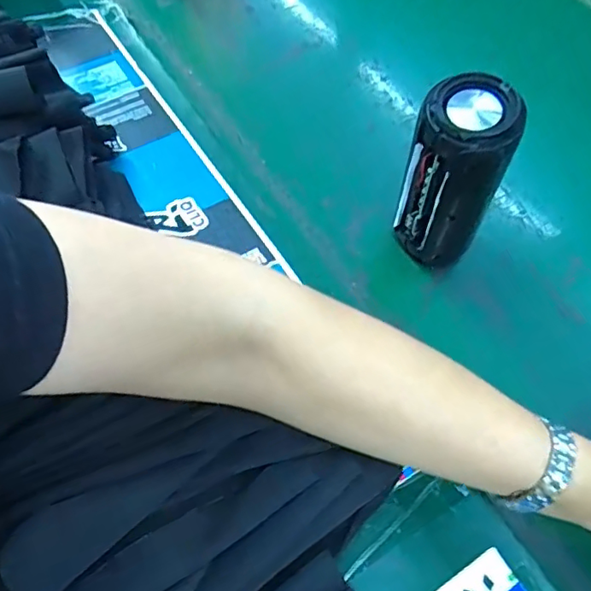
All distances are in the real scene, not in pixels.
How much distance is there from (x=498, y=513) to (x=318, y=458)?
0.128m

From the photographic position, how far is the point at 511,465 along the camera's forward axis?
278 mm

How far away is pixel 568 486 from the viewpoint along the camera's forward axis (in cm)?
28.4

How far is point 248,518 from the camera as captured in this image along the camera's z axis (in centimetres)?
28.1

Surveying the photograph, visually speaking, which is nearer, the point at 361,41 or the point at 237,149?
the point at 237,149

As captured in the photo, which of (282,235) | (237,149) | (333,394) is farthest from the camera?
(237,149)

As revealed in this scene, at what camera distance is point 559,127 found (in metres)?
0.909

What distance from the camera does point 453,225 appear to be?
38.2cm

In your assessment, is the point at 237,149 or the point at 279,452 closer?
the point at 279,452

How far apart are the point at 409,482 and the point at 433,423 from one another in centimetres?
9.7

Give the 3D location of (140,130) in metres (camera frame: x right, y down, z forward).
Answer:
(-0.141, -0.150, 0.491)

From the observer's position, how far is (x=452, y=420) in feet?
0.864

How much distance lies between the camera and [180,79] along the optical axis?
0.540 metres

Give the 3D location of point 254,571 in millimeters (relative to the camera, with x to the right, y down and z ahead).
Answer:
(-21, 141, 275)

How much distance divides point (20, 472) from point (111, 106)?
13.67 inches

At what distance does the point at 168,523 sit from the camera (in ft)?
0.901

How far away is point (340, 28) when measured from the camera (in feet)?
2.525

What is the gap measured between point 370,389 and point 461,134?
165mm

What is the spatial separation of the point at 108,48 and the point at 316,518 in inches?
19.26

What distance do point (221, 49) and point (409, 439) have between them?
480mm

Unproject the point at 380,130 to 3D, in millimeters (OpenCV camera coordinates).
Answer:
(81, -158, 517)

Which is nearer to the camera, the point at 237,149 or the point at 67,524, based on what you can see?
the point at 67,524

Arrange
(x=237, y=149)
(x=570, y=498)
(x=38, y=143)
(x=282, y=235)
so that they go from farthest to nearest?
1. (x=237, y=149)
2. (x=282, y=235)
3. (x=38, y=143)
4. (x=570, y=498)
